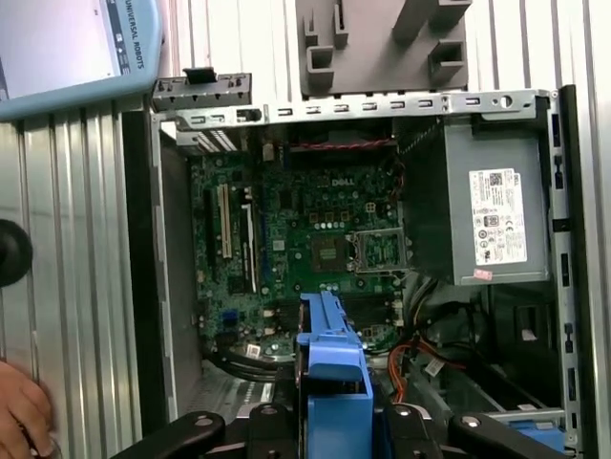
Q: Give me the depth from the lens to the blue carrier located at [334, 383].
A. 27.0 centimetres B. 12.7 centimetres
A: B
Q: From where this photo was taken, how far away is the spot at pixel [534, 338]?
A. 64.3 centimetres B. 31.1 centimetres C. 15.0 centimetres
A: B
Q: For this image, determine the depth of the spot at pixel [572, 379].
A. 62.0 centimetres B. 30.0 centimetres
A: B
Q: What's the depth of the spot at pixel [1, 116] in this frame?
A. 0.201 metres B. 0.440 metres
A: B
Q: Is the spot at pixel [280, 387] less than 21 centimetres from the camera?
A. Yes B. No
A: A
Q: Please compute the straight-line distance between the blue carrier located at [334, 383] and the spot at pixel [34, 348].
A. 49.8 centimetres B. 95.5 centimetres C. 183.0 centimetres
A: A
